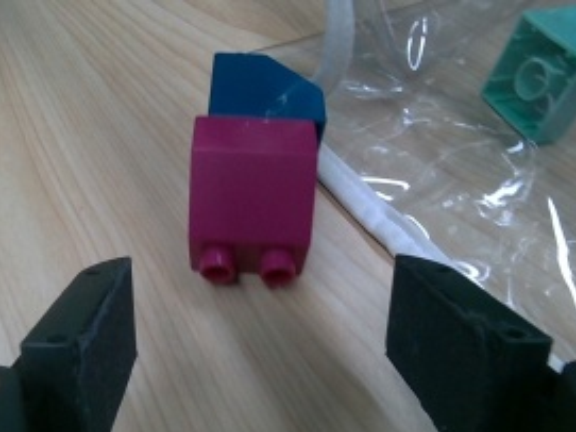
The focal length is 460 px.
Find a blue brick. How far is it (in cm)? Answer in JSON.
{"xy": [264, 96], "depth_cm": 12.7}
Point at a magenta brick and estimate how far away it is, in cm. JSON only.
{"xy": [253, 192], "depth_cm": 12.1}
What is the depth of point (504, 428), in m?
0.069
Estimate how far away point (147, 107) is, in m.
0.171
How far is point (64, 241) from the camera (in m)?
0.136
